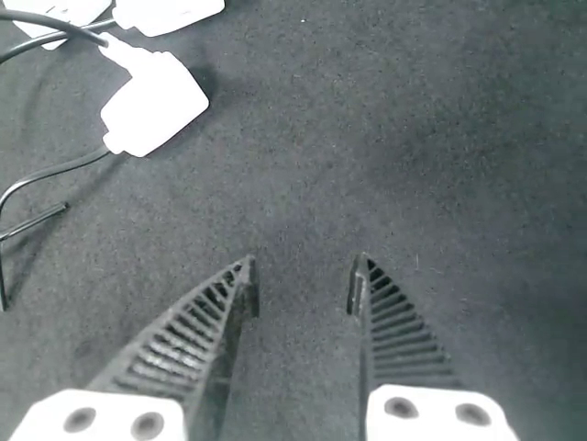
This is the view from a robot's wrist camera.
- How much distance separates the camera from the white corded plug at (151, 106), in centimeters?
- Around 20.4 cm.
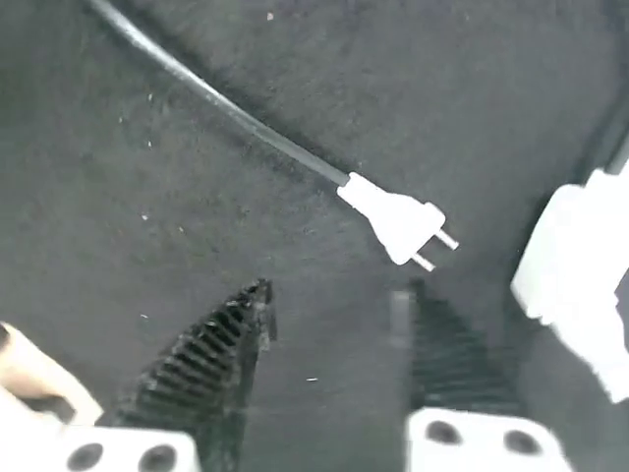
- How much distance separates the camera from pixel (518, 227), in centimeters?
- Around 18.2 cm.
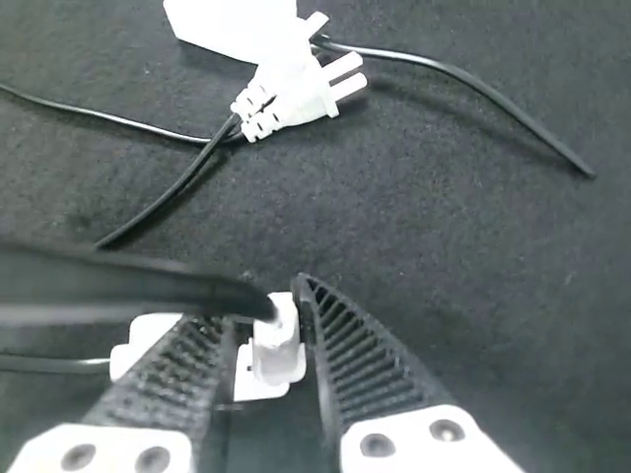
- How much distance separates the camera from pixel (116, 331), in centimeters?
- Around 16.1 cm.
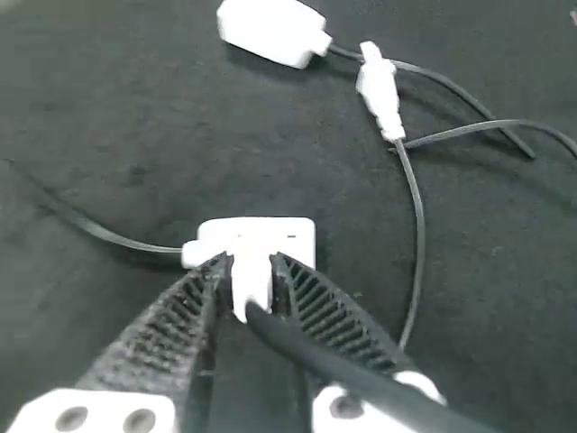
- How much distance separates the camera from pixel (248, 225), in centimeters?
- Around 17.1 cm.
